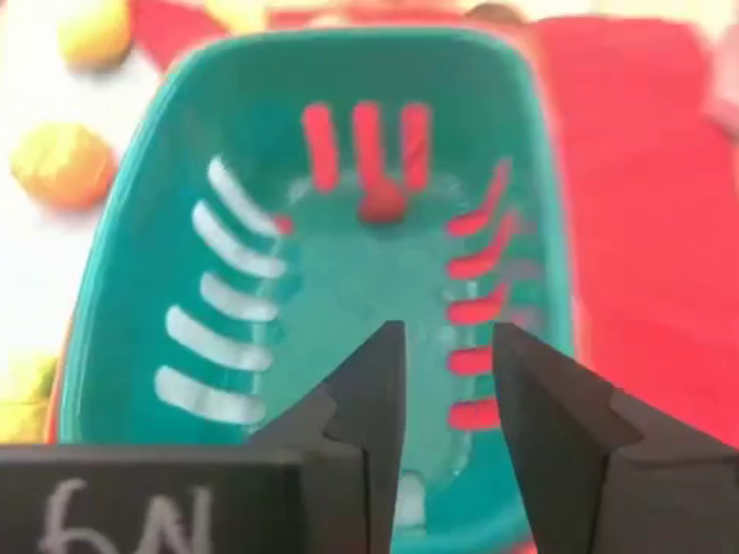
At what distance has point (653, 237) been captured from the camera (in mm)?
267

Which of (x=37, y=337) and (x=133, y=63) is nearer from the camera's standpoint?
(x=37, y=337)

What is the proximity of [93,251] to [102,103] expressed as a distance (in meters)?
0.228

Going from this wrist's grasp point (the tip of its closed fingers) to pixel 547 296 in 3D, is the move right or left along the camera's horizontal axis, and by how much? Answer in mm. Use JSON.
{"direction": "right", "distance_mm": 40}

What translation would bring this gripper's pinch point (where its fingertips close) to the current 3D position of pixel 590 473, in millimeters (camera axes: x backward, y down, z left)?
(44, 8, -12)

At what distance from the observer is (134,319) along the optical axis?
19.4 centimetres

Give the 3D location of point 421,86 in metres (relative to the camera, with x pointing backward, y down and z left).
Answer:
(-0.253, -0.097, -0.027)

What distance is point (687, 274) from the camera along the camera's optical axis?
0.837 feet

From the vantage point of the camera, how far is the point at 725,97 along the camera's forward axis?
280mm

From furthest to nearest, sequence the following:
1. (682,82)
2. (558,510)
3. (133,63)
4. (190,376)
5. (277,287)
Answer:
(133,63)
(682,82)
(277,287)
(190,376)
(558,510)

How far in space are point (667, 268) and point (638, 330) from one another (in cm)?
4.1

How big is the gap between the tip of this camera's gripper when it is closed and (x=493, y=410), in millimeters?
136

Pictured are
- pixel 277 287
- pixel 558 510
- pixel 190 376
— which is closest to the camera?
pixel 558 510

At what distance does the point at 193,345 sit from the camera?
231 millimetres

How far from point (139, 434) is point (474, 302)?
6.34 inches

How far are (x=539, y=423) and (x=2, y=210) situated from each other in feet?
1.189

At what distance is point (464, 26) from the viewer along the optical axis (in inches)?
8.95

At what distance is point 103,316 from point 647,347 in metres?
0.240

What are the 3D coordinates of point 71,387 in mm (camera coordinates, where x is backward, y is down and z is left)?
(-162, 35, 93)

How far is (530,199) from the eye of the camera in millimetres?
188

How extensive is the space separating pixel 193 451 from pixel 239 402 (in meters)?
0.226

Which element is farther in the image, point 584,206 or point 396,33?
point 584,206

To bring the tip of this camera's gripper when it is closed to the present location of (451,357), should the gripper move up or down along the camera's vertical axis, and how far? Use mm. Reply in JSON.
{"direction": "down", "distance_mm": 23}

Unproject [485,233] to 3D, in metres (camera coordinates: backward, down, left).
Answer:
(-0.263, -0.023, -0.062)

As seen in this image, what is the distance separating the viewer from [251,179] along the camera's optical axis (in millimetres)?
278

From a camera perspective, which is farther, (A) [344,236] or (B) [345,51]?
(A) [344,236]

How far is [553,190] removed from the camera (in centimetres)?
17.1
